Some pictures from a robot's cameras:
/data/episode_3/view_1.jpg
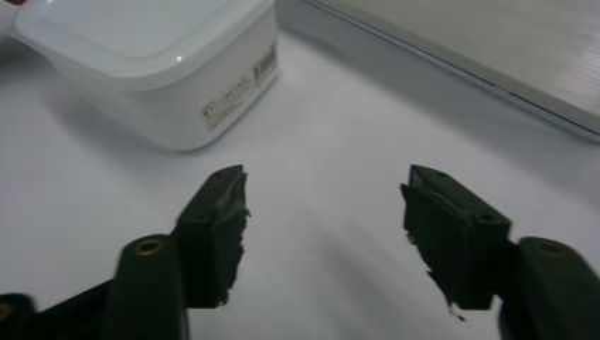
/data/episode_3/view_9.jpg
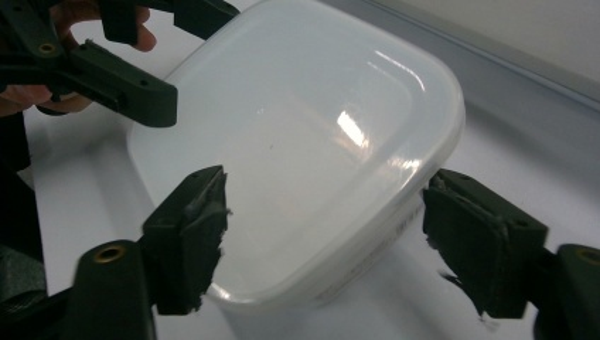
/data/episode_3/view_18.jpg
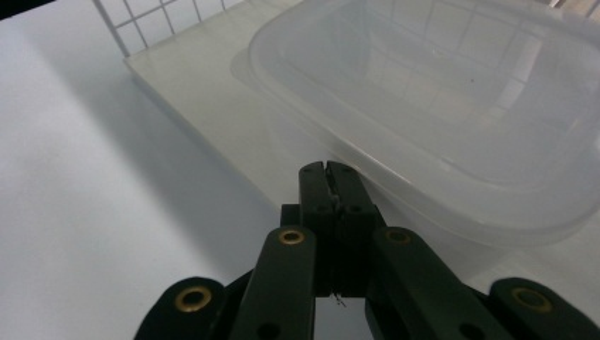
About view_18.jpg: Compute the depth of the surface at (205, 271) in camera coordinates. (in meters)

0.151

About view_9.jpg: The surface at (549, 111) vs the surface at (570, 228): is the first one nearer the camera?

No

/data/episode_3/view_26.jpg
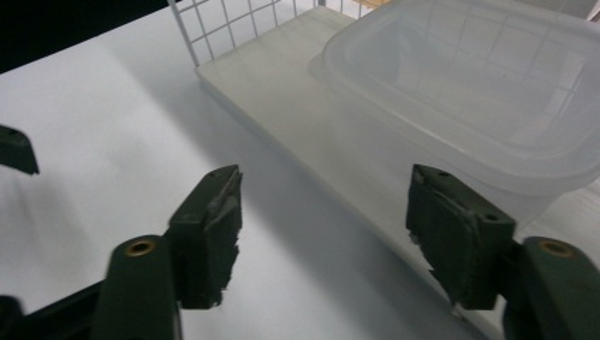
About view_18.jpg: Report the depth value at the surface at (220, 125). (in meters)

0.185

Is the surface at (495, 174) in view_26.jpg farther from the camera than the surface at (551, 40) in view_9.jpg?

No

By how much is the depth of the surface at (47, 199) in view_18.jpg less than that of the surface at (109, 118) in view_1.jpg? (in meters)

0.028

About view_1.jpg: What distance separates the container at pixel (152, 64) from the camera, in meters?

0.131

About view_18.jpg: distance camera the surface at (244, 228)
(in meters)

0.163

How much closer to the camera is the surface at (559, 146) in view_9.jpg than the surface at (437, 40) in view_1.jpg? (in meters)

0.058

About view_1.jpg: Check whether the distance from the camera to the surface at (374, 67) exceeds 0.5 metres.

No

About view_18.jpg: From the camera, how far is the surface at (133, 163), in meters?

0.191

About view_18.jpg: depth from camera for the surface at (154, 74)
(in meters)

0.216

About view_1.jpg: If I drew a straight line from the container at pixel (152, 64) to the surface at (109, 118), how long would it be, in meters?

0.101

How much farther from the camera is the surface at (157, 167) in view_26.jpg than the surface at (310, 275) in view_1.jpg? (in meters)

0.082

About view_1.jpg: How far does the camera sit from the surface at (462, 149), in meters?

0.177

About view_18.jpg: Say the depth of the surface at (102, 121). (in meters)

0.213

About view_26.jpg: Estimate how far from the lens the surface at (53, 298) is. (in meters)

0.173

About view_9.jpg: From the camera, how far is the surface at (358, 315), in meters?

0.139

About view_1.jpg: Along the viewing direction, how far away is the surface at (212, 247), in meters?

0.068

